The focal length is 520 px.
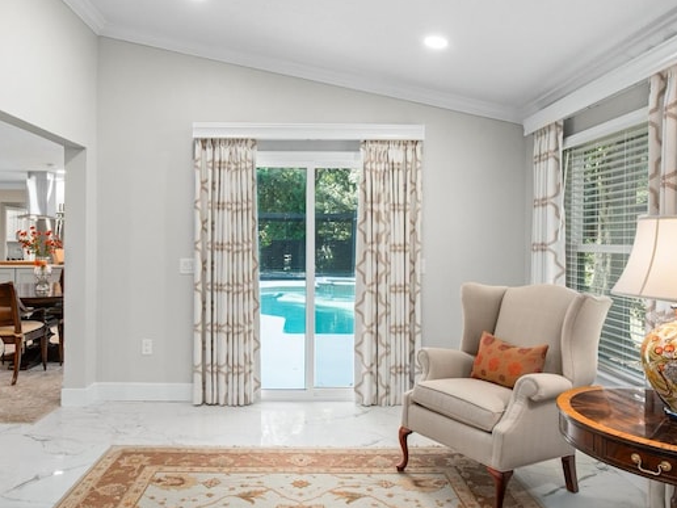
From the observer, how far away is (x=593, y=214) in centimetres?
365

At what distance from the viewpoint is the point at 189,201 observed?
4.20 m

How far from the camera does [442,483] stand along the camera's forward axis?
113 inches

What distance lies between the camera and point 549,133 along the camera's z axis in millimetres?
3889

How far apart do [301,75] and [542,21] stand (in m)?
1.96

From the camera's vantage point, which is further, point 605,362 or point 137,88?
point 137,88

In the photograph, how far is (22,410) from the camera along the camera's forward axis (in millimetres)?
3877

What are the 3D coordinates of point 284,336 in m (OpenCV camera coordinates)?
(-0.47, 0.70, 4.40)

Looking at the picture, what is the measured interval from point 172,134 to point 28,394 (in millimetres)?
2515

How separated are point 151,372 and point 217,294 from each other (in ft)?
2.80

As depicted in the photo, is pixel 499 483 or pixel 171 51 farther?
pixel 171 51

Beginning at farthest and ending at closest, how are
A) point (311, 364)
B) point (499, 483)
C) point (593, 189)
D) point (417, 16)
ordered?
point (311, 364), point (593, 189), point (417, 16), point (499, 483)

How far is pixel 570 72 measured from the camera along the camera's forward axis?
3.46 metres

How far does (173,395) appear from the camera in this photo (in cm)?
420

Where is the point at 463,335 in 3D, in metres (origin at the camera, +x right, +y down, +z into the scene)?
(0.79, 0.52, 3.35)

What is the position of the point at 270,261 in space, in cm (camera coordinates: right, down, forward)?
(-58, 7, 437)

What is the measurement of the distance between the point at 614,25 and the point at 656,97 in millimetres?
439

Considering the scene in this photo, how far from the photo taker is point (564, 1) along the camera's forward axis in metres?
2.62

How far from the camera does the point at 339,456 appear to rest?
126 inches

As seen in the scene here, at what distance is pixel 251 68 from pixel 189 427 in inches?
111

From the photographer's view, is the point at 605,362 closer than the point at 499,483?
No

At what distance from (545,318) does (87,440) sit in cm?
296

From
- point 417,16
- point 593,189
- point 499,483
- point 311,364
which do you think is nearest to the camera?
point 499,483
